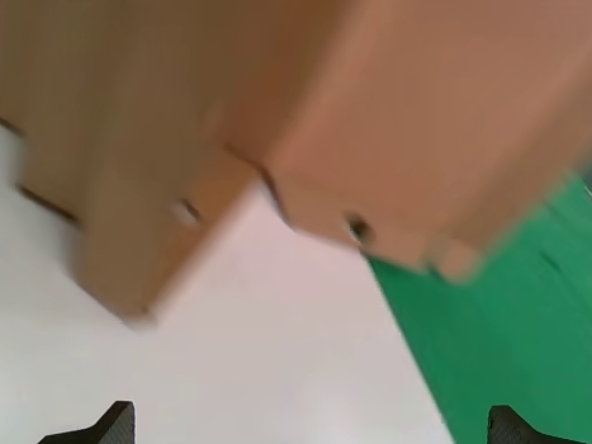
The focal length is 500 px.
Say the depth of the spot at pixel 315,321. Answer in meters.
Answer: 0.354 metres
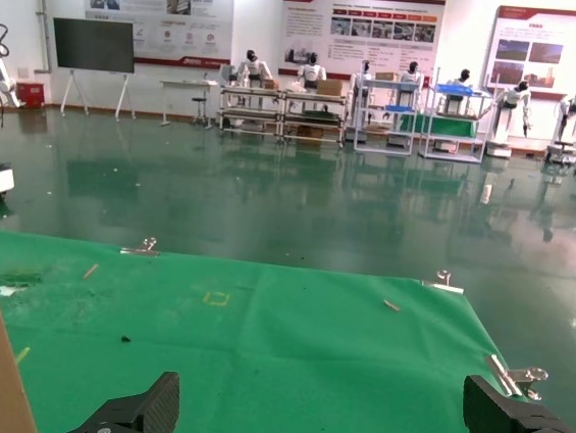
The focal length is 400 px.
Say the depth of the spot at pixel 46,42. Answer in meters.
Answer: 5.362 metres
